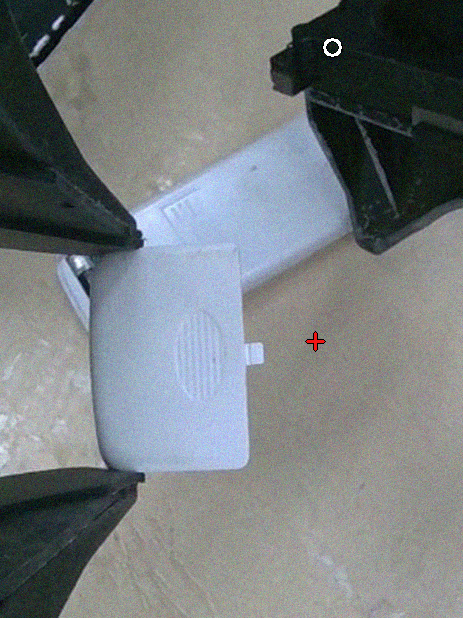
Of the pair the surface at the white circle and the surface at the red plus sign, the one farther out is the surface at the red plus sign.
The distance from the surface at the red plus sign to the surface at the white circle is 13.0 cm.
